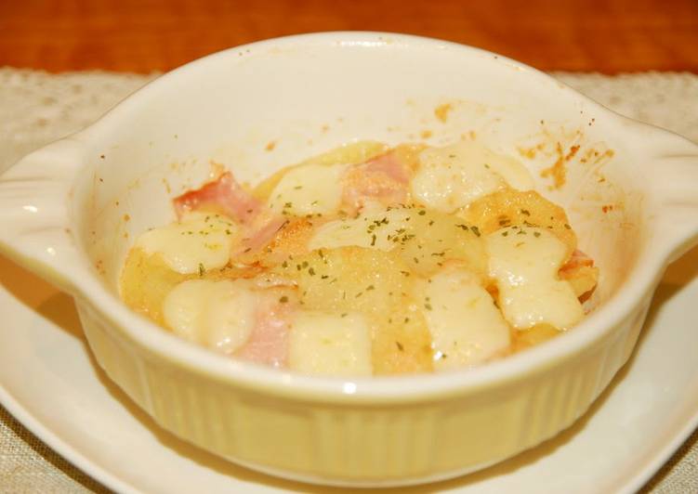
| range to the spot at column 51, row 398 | 31.4cm |
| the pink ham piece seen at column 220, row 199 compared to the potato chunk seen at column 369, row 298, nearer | the potato chunk |
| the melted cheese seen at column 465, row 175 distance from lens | 36.1cm |
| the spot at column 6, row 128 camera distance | 41.7cm |
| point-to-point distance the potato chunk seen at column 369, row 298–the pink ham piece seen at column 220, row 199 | 7.6cm |
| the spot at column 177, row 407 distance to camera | 28.4cm |
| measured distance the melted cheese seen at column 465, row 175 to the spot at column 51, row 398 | 11.8cm |
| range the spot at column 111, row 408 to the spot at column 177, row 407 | 3.4cm |
